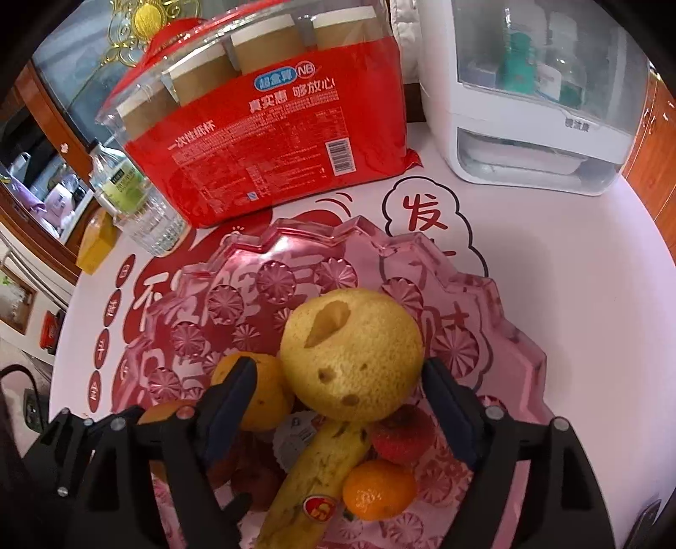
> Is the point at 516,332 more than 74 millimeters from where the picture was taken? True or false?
True.
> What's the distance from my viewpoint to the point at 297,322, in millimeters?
126 millimeters.
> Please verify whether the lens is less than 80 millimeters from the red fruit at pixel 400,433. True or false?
False.
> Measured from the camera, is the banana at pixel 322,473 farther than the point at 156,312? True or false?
False.
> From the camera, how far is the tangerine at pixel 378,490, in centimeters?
10 centimeters.
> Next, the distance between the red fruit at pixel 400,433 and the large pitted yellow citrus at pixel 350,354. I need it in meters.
0.06 meters.
